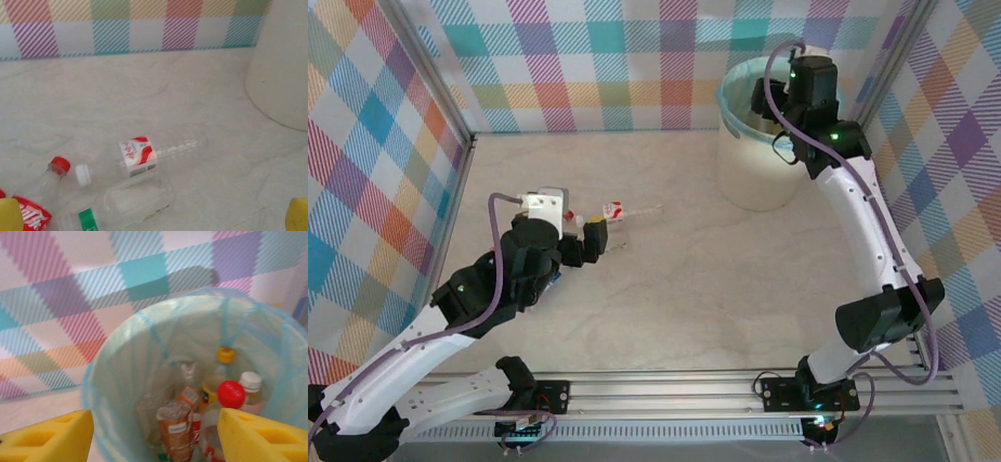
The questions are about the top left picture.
The range from the camera to the red-capped bottle at 58,167 is 40.2 cm.
The distance of the white-capped bottle at 142,155 from the red-capped bottle at 58,167 is about 13.0 cm.
Looking at the point at 3,55 and the white-capped bottle at 142,155, the one further back is the point at 3,55.
The z-distance from the camera to the point at 117,27 is 63.0 cm.
Measured from the camera, the farther of the point at 296,129 and the green-labelled bottle at 116,209 is the point at 296,129.
The point at 62,104 has a depth from the camera of 53.5 cm.
